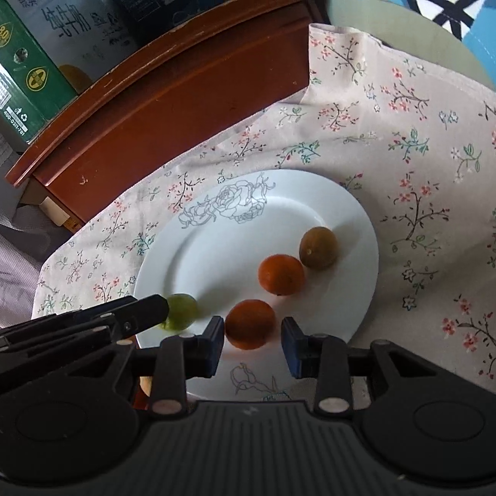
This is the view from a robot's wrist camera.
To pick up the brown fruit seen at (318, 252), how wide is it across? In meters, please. 0.026 meters
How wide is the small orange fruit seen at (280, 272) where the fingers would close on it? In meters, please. 0.031 meters
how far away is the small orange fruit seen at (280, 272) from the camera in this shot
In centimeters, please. 18.2 centimeters
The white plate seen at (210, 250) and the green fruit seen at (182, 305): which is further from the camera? The white plate
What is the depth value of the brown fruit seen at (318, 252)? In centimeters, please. 18.3 centimeters
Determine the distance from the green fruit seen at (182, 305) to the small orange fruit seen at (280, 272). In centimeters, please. 7.4 centimeters
